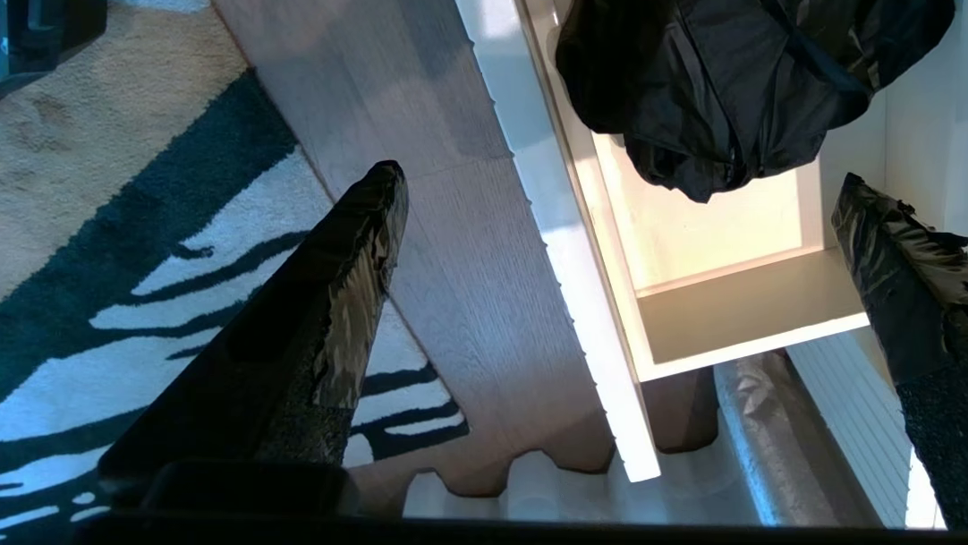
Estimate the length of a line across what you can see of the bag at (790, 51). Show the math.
Real size ≈ 17.5 cm
Edges: (556, 51), (928, 51)
Apparent size = 928 − 556 = 372 px
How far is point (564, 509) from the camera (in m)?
0.872
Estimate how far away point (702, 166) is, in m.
0.271
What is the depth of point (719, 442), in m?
0.913
